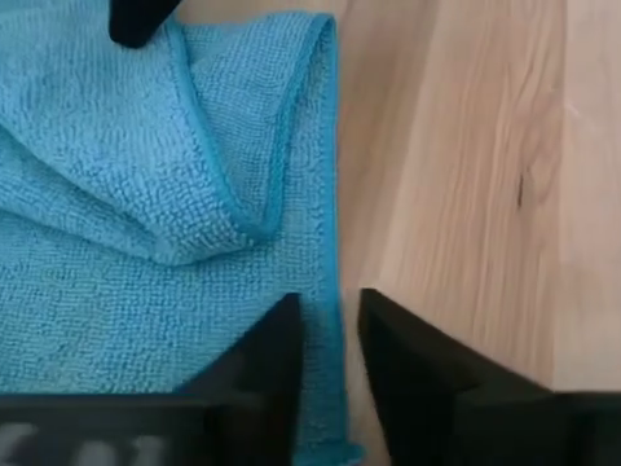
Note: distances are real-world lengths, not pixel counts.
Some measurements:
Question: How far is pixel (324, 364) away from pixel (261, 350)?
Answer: Estimated: 0.023 m.

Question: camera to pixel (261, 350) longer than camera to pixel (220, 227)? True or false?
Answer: False.

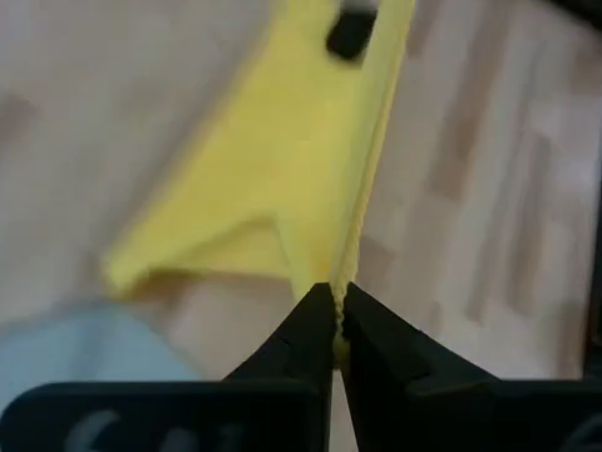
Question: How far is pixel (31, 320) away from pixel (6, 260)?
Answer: Estimated: 0.047 m.

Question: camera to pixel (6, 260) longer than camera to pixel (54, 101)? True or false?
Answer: False.

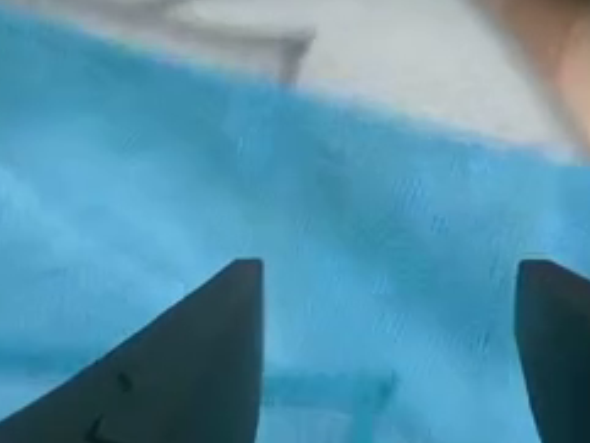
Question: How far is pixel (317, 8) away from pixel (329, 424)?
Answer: Estimated: 0.127 m.

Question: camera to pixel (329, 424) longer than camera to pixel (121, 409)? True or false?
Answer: True.

